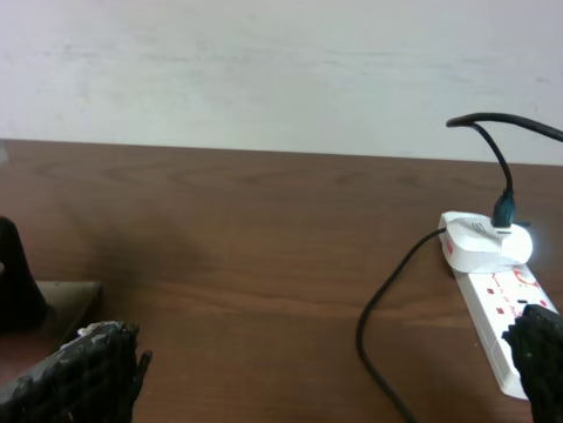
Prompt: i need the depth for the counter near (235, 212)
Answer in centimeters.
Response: 46.0

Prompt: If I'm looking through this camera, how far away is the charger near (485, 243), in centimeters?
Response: 32.1

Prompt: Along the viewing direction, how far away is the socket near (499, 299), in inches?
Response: 11.6

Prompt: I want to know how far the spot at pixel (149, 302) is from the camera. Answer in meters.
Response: 0.338

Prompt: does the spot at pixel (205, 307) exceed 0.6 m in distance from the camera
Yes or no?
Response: no

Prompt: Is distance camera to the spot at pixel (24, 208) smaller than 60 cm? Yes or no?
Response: yes

